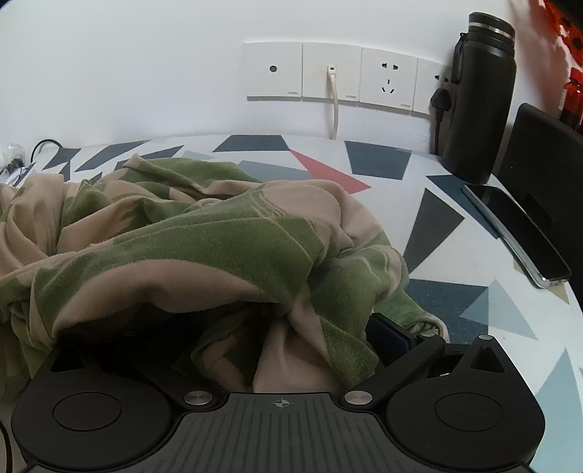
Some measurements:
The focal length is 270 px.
Looking through the camera, the black bottle near <480, 98> is about 242 mm away.
The spot at <391, 39> lies at roughly 284 mm from the camera.
The spot at <310, 313> and the spot at <300, 138> differ in depth, and the closer of them is the spot at <310, 313>.
